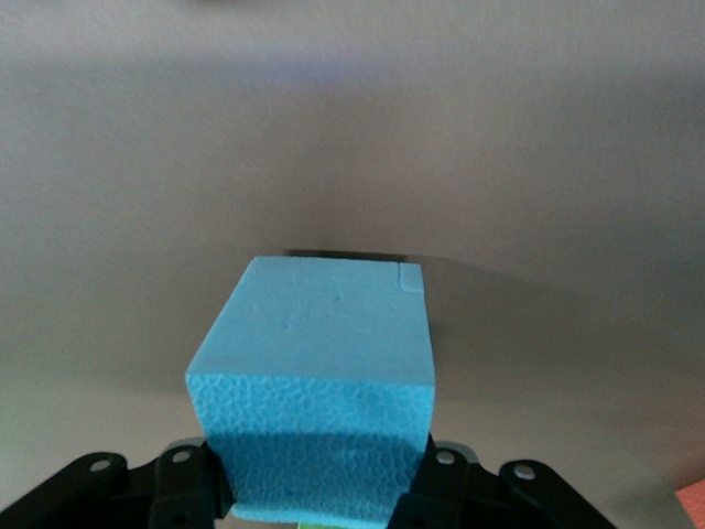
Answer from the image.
pixel column 487, row 487 camera depth - 0.109 metres
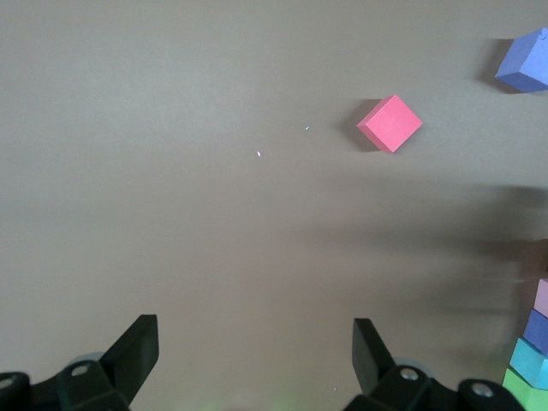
pixel column 178, row 95 camera depth - 0.537 metres
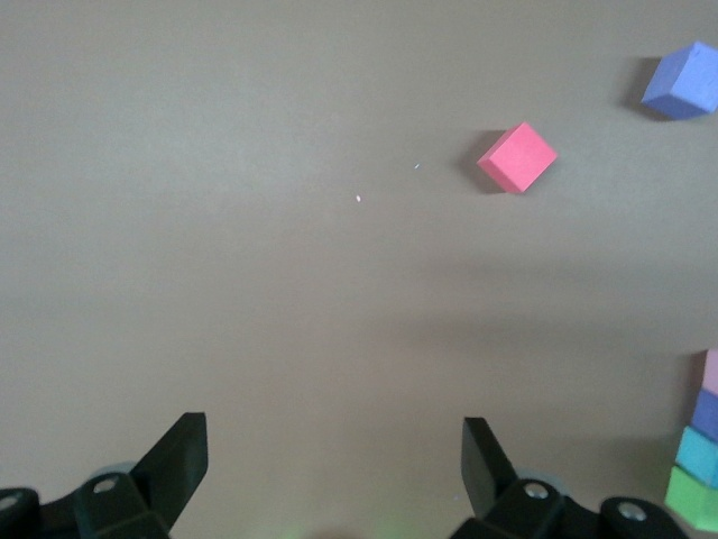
pixel column 371, row 467 camera depth - 0.665 metres
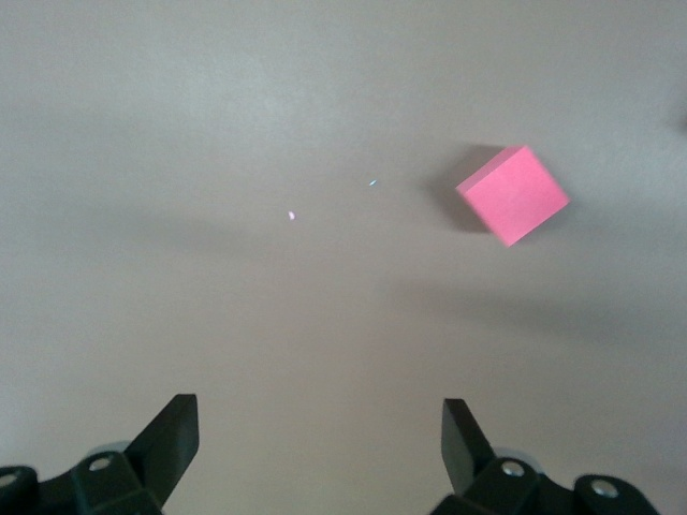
pixel column 333, row 312 camera depth - 0.454 metres
